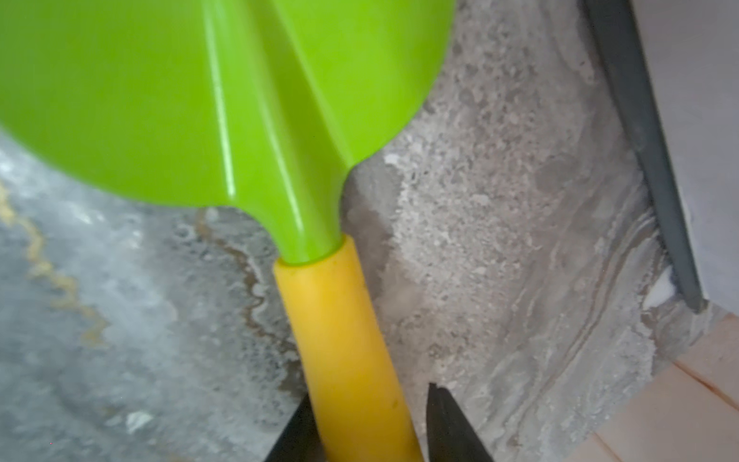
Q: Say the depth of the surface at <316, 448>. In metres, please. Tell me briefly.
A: Looking through the camera, the surface at <316, 448> is about 0.075m away.
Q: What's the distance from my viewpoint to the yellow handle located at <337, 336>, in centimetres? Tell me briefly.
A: The yellow handle located at <337, 336> lies at roughly 6.6cm from the camera.
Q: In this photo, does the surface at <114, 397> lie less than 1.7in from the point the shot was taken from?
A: no
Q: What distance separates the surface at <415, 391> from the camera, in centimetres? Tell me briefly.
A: The range from the camera to the surface at <415, 391> is 11.0cm.
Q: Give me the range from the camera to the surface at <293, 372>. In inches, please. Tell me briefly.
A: The surface at <293, 372> sits 3.5in from the camera.
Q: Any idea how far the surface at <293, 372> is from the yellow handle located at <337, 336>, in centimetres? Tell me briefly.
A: The straight-line distance between the surface at <293, 372> and the yellow handle located at <337, 336> is 3.3cm.
